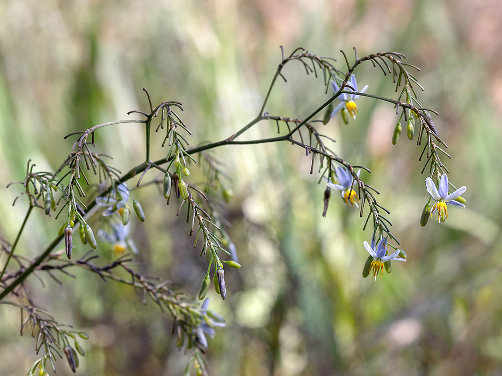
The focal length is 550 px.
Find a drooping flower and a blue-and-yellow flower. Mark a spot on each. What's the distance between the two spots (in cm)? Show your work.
Drooping flower: pixel (208, 323), depth ≈ 19.8 cm
Blue-and-yellow flower: pixel (443, 196), depth ≈ 16.9 cm
Offset across the image ≈ 8.5 cm
Depth offset = 19.8 - 16.9 = 2.9 cm
Straight-line distance = √(offset across the image² + depth offset²) = √(8.5² + 2.9²) = 9.0 cm
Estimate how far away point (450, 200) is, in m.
0.173
